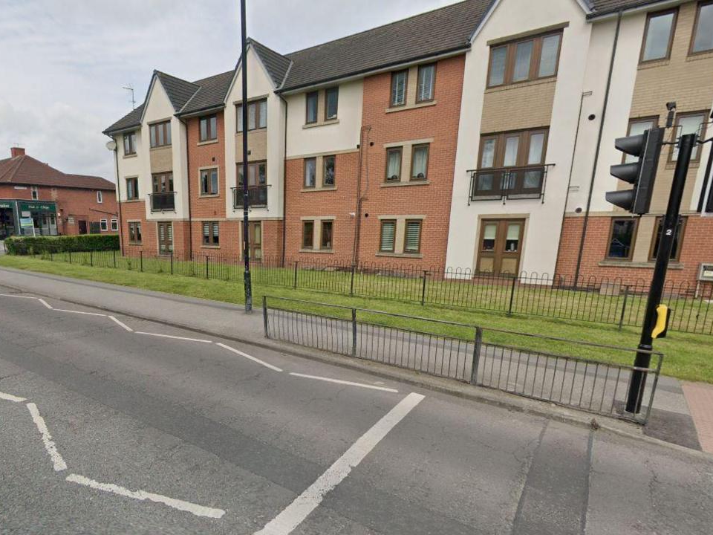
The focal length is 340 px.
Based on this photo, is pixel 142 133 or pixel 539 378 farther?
pixel 142 133

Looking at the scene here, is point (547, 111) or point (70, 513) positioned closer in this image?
point (70, 513)

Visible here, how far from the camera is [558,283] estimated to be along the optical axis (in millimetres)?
12903

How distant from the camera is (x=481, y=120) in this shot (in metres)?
13.7

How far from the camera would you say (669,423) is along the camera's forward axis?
4.59m

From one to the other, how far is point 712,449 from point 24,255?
34.0m

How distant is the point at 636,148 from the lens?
4211mm

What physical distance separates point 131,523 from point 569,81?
15986 millimetres

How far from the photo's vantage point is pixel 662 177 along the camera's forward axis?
11.9 metres

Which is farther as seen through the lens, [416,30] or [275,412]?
[416,30]

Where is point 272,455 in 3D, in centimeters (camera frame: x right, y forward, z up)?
(-92, 359, -202)

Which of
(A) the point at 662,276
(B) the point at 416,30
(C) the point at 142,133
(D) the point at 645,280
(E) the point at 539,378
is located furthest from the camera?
(C) the point at 142,133

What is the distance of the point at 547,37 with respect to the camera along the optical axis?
12.6m

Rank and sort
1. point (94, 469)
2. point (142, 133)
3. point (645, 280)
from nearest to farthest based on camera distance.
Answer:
point (94, 469) < point (645, 280) < point (142, 133)

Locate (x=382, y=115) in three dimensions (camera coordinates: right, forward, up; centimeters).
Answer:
(116, 1567, 705)

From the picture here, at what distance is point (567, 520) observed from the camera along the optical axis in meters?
2.98

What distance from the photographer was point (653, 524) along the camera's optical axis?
9.78 ft

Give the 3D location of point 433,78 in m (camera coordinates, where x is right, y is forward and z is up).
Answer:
(3.24, 14.68, 8.15)

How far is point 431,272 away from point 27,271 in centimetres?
1989

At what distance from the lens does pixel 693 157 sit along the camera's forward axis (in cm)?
1191

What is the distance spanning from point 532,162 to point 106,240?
34.2 metres

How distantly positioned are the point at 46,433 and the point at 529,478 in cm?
534

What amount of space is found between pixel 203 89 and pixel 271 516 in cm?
2596
